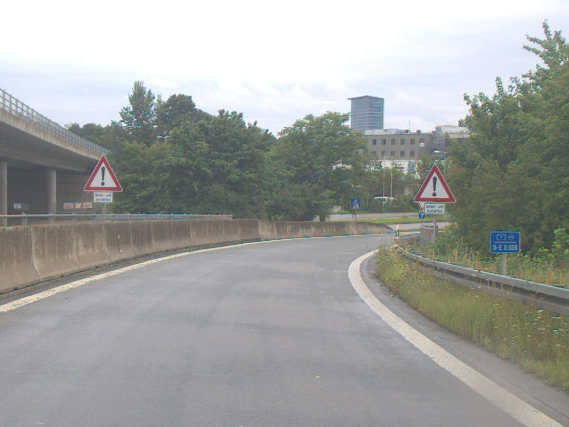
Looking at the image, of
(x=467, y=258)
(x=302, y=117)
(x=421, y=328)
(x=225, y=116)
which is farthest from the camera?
(x=302, y=117)

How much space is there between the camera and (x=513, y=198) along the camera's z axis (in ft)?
73.3

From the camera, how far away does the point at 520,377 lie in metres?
8.68

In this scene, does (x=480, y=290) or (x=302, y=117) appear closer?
(x=480, y=290)

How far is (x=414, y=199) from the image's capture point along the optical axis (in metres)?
25.7

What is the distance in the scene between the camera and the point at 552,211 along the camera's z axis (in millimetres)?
22615

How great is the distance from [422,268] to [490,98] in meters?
14.0

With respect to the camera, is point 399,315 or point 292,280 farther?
point 292,280

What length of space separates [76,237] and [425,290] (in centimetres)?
796

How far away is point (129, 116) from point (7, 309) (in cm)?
4293

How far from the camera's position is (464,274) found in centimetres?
1533

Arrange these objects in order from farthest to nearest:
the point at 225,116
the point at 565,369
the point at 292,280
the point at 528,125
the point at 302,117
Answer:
1. the point at 302,117
2. the point at 225,116
3. the point at 528,125
4. the point at 292,280
5. the point at 565,369

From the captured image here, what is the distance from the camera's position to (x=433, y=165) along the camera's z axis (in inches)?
1005

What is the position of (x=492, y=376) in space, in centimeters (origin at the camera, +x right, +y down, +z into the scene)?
(201, 151, 883)

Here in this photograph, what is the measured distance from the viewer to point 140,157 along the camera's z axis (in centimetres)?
5192

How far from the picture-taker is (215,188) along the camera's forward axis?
48648mm

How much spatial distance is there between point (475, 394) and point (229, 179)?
142ft

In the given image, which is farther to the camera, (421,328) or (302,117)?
(302,117)

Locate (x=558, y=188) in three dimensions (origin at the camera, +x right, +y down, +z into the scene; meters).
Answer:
(6.76, -0.58, 22.63)

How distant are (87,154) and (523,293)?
1691cm

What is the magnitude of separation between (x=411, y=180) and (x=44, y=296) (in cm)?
1398

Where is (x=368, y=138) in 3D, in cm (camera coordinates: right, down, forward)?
(691, -598, 7440)

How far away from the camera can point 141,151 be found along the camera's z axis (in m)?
52.1
